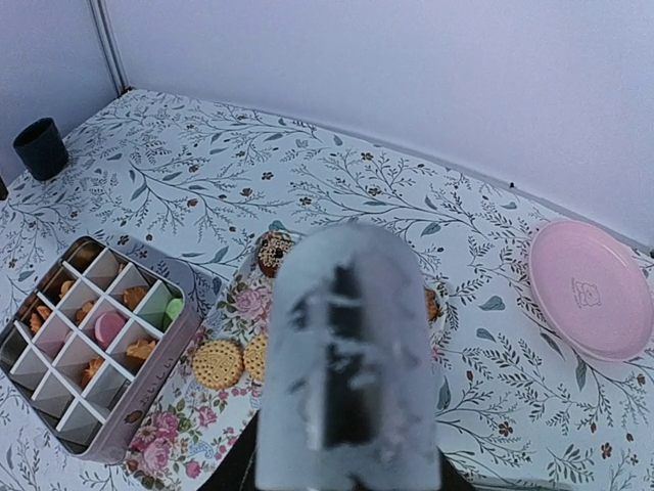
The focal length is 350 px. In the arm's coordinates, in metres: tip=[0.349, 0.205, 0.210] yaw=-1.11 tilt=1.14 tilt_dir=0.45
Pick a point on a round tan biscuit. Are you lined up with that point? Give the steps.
Round tan biscuit: at (219, 358)
Going straight down, the gripper lands at: (330, 464)
Error right in the image ≈ -0.099 m
Error up in the image ≈ 0.089 m
Image right, in the arm's axes = (cos(yaw), sin(yaw)) = (cos(-1.11), sin(-1.11)) = (0.445, -0.896)
Image up, in the arm's axes = (-sin(yaw), cos(yaw)) = (0.896, 0.445)
Move = error right × image right + error up × image up = -0.099 × (0.445, -0.896) + 0.089 × (0.896, 0.445) = (0.036, 0.128) m
Goal = tip + move = (0.349, 0.205) + (0.036, 0.128) = (0.385, 0.333) m
Length of the move = √(0.036² + 0.128²) = 0.133 m
Lined up (within 0.02 m)? 0.133 ≥ 0.02, so no
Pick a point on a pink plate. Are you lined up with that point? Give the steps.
Pink plate: at (591, 292)
Going straight down, the gripper lands at: (330, 464)
Error right in the image ≈ 0.322 m
Error up in the image ≈ 0.148 m
Image right, in the arm's axes = (cos(yaw), sin(yaw)) = (cos(-1.11), sin(-1.11)) = (0.445, -0.896)
Image up, in the arm's axes = (-sin(yaw), cos(yaw)) = (0.896, 0.445)
Move = error right × image right + error up × image up = 0.322 × (0.445, -0.896) + 0.148 × (0.896, 0.445) = (0.276, -0.223) m
Goal = tip + move = (0.349, 0.205) + (0.276, -0.223) = (0.625, -0.018) m
Length of the move = √(0.276² + (-0.223)²) = 0.355 m
Lined up (within 0.02 m)? 0.355 ≥ 0.02, so no
